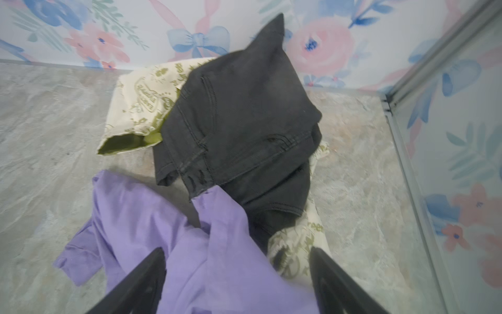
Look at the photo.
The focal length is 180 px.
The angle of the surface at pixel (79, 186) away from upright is 90 deg.
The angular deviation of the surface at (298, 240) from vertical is 82 deg.
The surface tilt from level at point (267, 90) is 12 deg.
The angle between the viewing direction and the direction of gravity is 25 deg.
